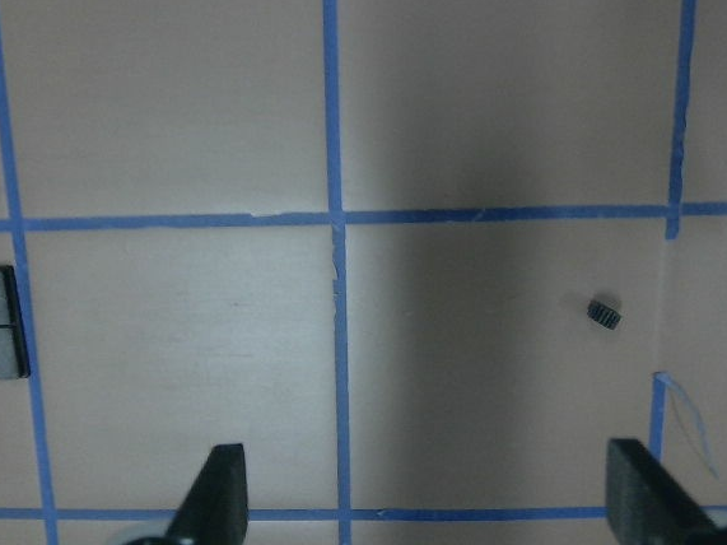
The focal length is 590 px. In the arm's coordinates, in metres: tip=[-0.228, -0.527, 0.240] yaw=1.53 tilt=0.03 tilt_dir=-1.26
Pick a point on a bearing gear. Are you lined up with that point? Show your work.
Bearing gear: at (607, 312)
Going straight down, the gripper lands at: (406, 280)
Gap right in the image: about 0.136 m
Gap up in the image: about -0.024 m
Image right, in the arm's axes = (cos(yaw), sin(yaw)) = (cos(1.53), sin(1.53)) = (0.041, 0.999)
Image up, in the arm's axes = (-sin(yaw), cos(yaw)) = (-0.999, 0.041)
Move = gap right * image right + gap up * image up = 0.136 * (0.041, 0.999) + (-0.024) * (-0.999, 0.041) = (0.030, 0.135) m
Target = tip + move = (-0.228, -0.527) + (0.030, 0.135) = (-0.198, -0.392) m
Length of the move = sqrt(0.030^2 + 0.135^2) = 0.138 m
Lined up (within 0.02 m)? 0.138 >= 0.02, so no
